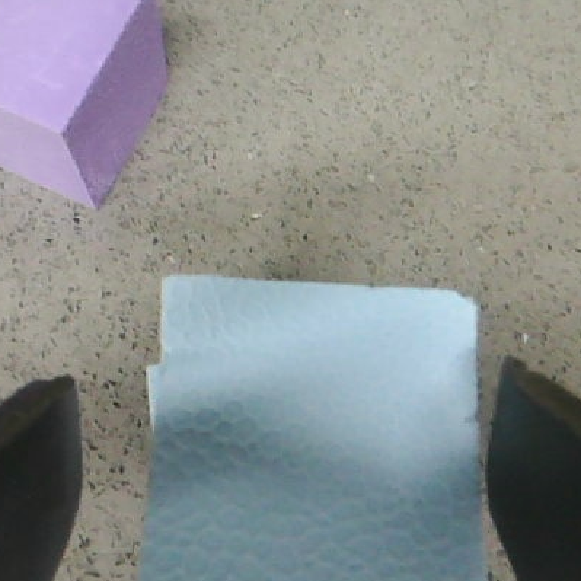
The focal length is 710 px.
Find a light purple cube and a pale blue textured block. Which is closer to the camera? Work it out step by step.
Light purple cube: pixel (29, 47), depth ≈ 21.2 cm
Pale blue textured block: pixel (315, 500), depth ≈ 11.4 cm
Depths: 11.4 < 21.2
Closer to the camera: pale blue textured block
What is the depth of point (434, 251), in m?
0.268
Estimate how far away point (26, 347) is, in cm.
24.4
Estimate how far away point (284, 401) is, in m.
0.121
